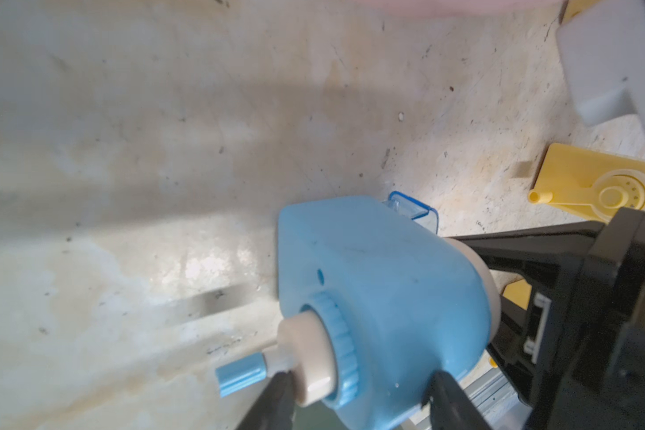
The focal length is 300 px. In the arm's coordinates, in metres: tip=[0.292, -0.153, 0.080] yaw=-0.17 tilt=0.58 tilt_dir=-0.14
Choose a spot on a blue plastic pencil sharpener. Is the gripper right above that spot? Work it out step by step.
Blue plastic pencil sharpener: at (377, 299)
Where the gripper would land: (349, 374)
Error right in the image ≈ 0.011 m
Error up in the image ≈ 0.023 m
Image right, in the arm's axes = (cos(yaw), sin(yaw)) = (cos(-0.17), sin(-0.17)) = (0.986, -0.169)
Image up, in the arm's axes = (-sin(yaw), cos(yaw)) = (0.169, 0.986)
Move = error right × image right + error up × image up = 0.011 × (0.986, -0.169) + 0.023 × (0.169, 0.986) = (0.015, 0.021) m
New position = tip + move = (0.292, -0.153) + (0.015, 0.021) = (0.307, -0.132) m
Distance to move = √(0.015² + 0.021²) = 0.026 m
Lined up (within 0.02 m)? 0.026 ≥ 0.02, so no
